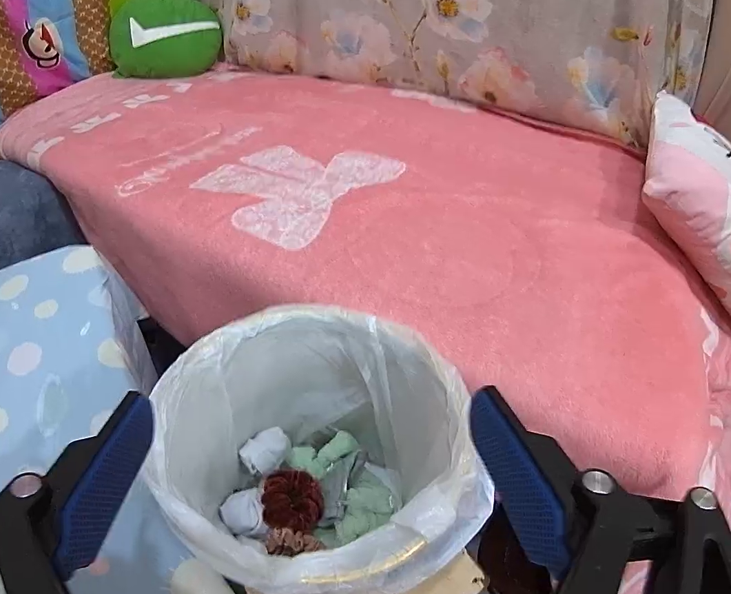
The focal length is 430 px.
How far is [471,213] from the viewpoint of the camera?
20.89 inches

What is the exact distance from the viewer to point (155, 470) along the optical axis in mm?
266

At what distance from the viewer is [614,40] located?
2.025ft

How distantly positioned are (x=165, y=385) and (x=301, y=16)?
98.5 centimetres

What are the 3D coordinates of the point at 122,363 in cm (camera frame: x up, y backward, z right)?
(-6.7, -36.3, -23.2)

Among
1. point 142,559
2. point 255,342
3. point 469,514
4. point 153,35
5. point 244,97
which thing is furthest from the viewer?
point 153,35

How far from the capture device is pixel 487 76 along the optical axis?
813 millimetres

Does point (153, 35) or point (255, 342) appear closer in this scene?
point (255, 342)

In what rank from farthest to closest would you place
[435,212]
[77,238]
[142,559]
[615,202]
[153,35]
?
[153,35] → [77,238] → [615,202] → [435,212] → [142,559]

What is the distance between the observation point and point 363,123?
0.742m

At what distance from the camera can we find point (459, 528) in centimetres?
30.1

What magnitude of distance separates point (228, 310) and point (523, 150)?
571 millimetres

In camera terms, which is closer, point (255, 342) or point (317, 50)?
point (255, 342)

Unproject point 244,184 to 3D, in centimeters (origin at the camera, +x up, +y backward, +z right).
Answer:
(15.1, -54.3, -16.1)

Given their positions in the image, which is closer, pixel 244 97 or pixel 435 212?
pixel 435 212

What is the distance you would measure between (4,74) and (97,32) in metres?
0.328

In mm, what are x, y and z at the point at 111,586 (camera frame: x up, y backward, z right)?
(-206, -206, -167)

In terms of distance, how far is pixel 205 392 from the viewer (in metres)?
0.358

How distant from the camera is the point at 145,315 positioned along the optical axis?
24.73 inches

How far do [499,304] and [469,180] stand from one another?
0.260 metres

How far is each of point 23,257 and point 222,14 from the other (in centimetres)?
89.2

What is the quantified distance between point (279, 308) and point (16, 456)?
0.943 feet

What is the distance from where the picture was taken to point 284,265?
0.428 m
